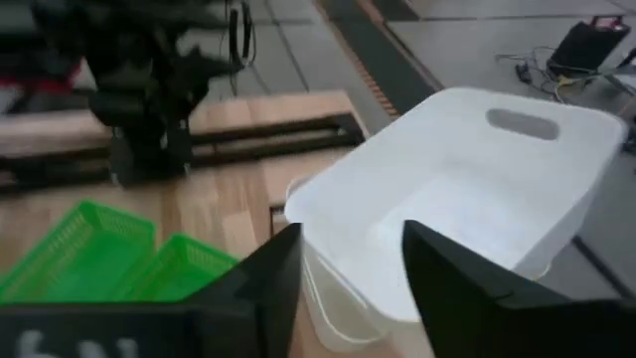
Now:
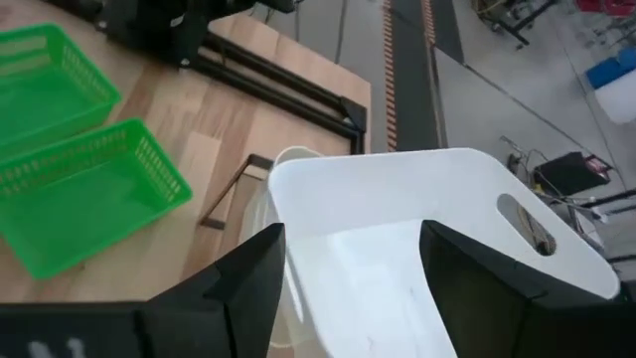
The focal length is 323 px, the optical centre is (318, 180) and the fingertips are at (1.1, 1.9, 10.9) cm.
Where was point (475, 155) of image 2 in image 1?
[447, 95]
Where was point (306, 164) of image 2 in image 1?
[312, 184]
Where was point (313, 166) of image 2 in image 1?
[321, 185]
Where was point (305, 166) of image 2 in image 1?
[312, 186]
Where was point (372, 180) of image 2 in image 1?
[377, 168]
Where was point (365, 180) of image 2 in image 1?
[371, 171]
